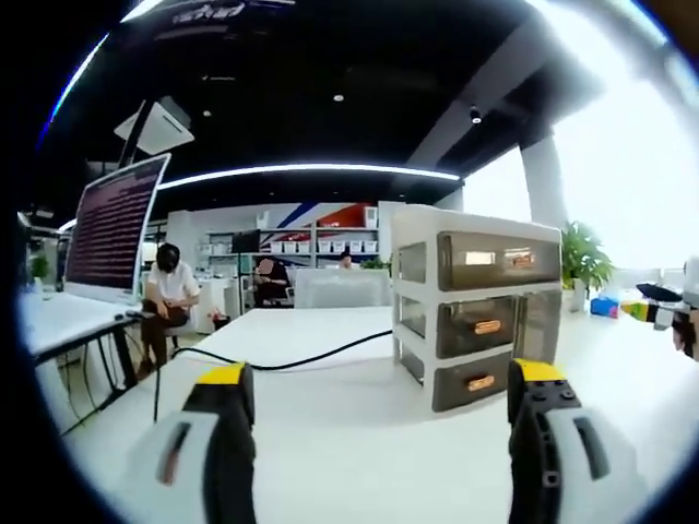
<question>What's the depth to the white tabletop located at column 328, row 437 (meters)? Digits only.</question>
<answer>0.187</answer>
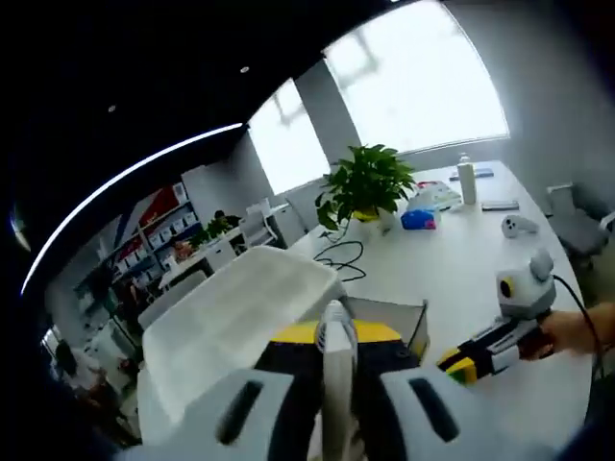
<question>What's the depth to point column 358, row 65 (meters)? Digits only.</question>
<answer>1.672</answer>
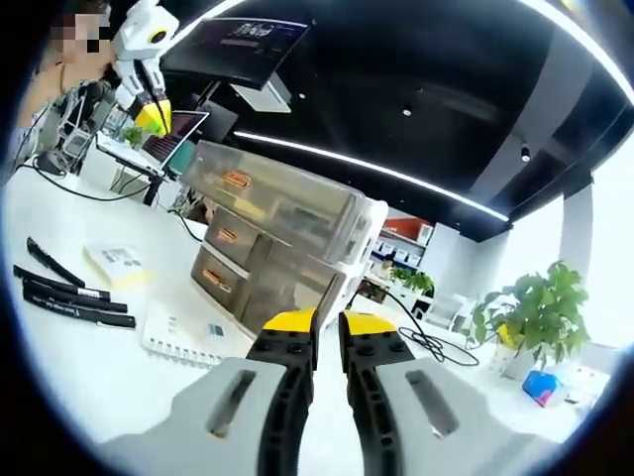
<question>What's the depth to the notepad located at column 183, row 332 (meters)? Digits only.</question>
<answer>0.153</answer>
